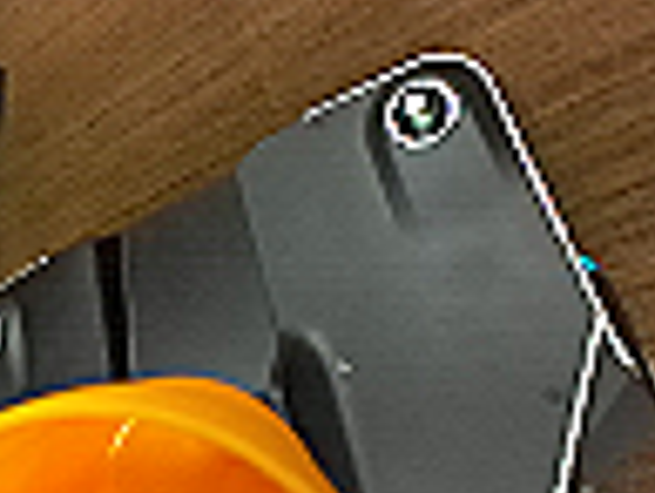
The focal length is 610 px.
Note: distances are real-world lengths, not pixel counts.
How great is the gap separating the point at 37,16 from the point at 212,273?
0.63 metres

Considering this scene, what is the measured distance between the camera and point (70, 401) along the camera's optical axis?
0.363ft

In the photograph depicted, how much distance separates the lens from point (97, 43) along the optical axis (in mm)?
899

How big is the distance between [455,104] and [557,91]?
17.8 centimetres

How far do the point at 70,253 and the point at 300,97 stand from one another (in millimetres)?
330

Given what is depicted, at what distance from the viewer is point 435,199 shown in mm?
490

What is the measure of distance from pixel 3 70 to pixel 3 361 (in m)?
0.55

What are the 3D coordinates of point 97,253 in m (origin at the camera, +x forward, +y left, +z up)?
(0.652, 0.255, -0.007)

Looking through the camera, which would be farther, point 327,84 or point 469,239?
point 327,84

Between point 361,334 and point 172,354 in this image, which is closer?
point 361,334

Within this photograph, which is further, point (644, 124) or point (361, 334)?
point (644, 124)

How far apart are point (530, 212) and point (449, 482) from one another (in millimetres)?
199

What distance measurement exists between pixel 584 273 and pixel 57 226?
2.329 ft

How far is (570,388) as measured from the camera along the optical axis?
41.9cm

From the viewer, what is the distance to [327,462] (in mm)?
456

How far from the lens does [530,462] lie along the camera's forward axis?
418 mm

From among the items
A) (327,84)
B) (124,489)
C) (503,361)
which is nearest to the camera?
(124,489)

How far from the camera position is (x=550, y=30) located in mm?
646

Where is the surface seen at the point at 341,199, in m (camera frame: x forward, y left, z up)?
(0.523, -0.010, 0.040)

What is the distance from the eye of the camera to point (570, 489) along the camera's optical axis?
0.46 m

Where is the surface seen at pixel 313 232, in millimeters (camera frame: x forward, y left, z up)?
(526, 13, 11)

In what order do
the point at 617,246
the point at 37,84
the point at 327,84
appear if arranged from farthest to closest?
1. the point at 37,84
2. the point at 327,84
3. the point at 617,246

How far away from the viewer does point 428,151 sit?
50.1 centimetres
